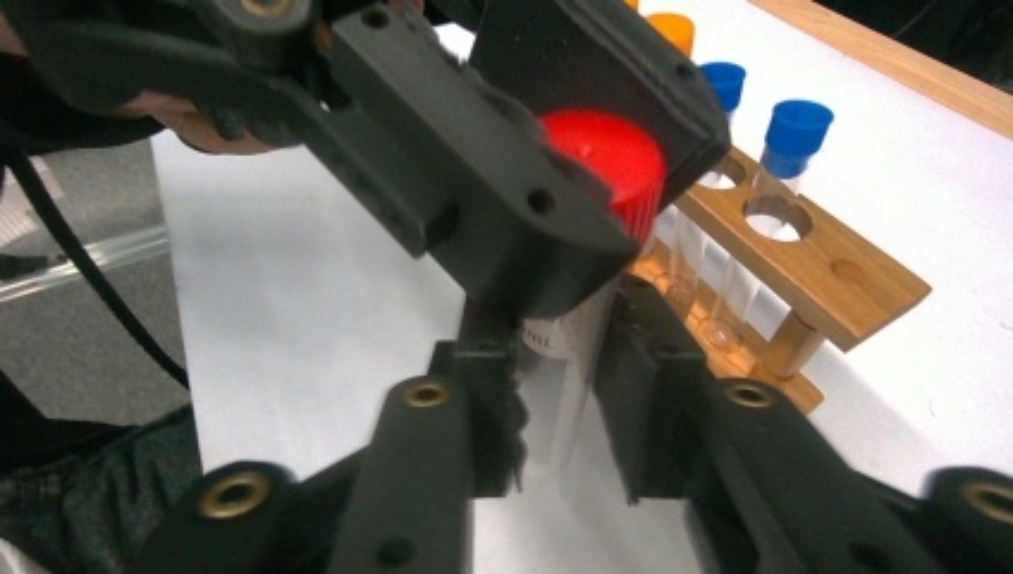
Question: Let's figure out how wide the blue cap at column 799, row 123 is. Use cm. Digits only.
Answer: 1.4

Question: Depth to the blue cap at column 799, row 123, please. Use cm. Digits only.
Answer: 15.0

